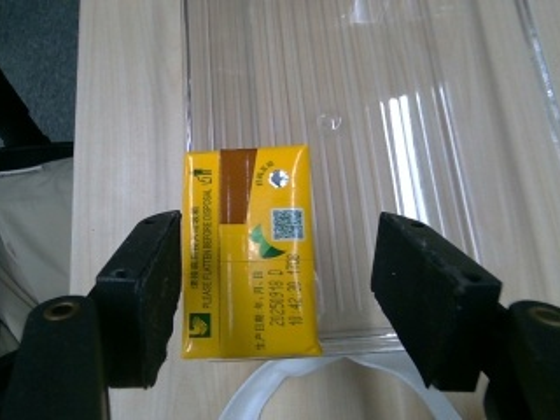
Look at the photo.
Q: I'm about to grab the yellow carton. How wide is it?
a) 0.026 m b) 0.037 m
A: b)
Q: how long is the yellow carton actually, not in the image
a) 0.014 m b) 0.029 m c) 0.061 m
A: c)
Q: Checking: how far is the yellow carton from my camera right now?
a) 0.113 m b) 0.044 m c) 0.070 m d) 0.181 m
A: a)
